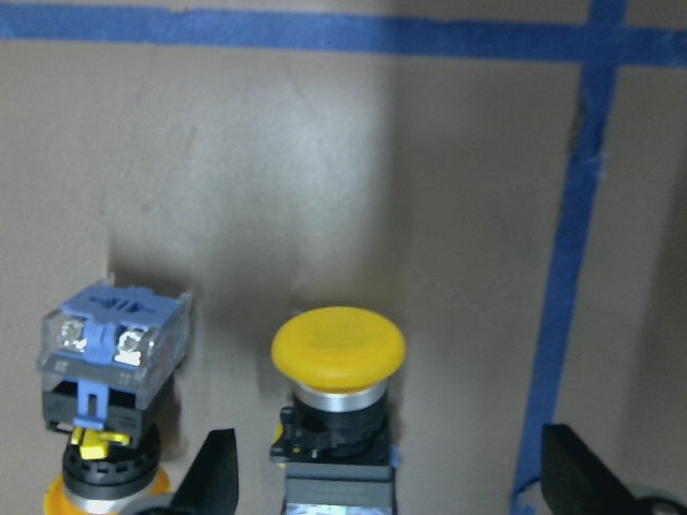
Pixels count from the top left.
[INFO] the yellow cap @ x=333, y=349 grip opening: 4 cm
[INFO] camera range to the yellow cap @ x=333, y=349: 14 cm
